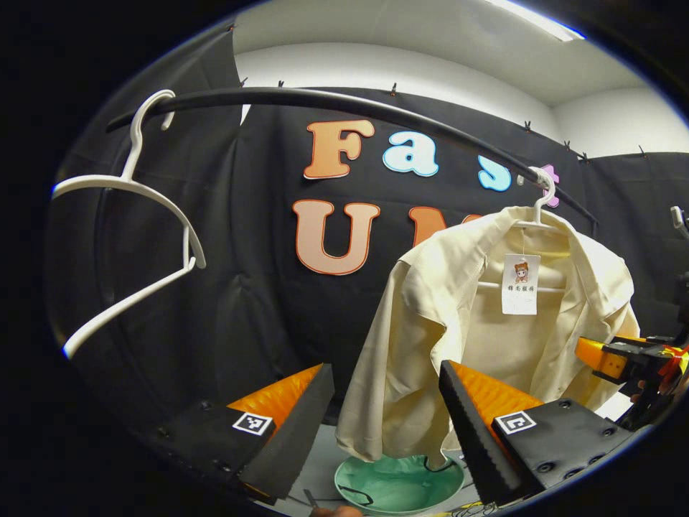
As seen in the photo, which lies farther from the camera: the surface at x=255, y=304 or the surface at x=225, y=299?

the surface at x=255, y=304

As seen in the photo, which lies farther from the camera: the surface at x=455, y=98 or the surface at x=247, y=408?

the surface at x=455, y=98

As seen in the photo, which lies farther from the camera: the surface at x=373, y=173 or the surface at x=556, y=283?

the surface at x=373, y=173

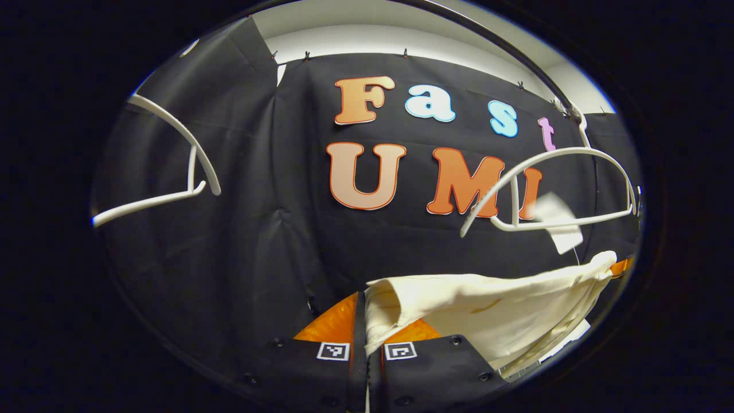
As seen in the photo, which lies farther from the camera: the surface at x=233, y=124 or the surface at x=491, y=132?

the surface at x=491, y=132

